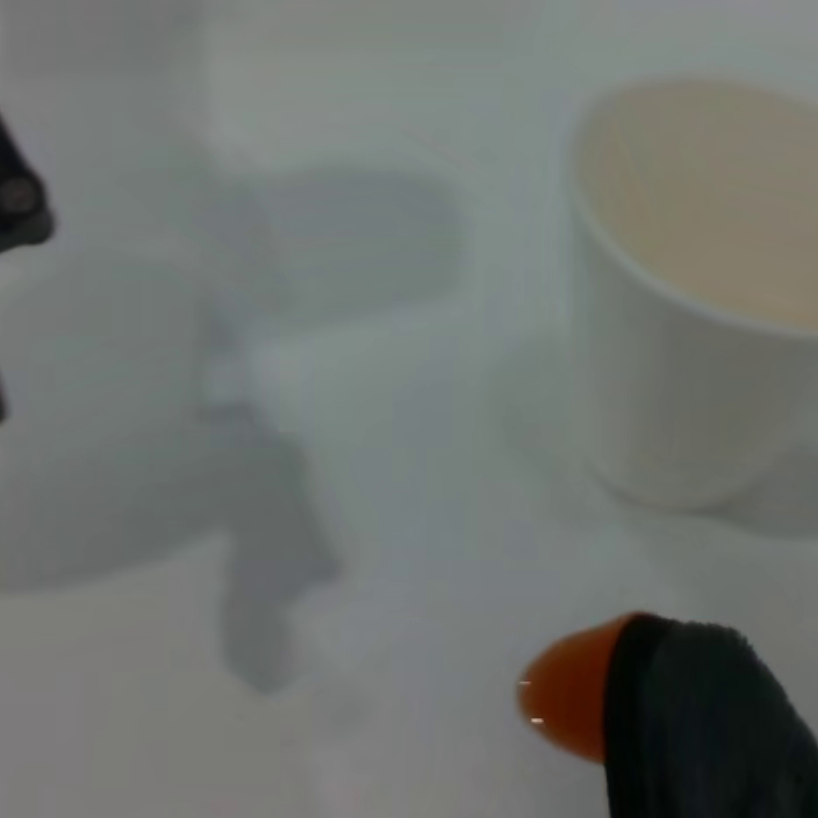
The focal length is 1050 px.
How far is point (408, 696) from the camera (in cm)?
24.2
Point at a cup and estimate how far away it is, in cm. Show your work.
Pixel: (691, 196)
Endpoints: (749, 86), (757, 476)
Size in the image = √((757 - 749)² + (476 - 86)²) = 390 px
Real size ≈ 9.3 cm
Distance = focal length × real size / size in the image = 1050 × 9.3 / 390 = 25.0 cm
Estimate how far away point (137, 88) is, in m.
0.344
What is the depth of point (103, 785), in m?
0.225
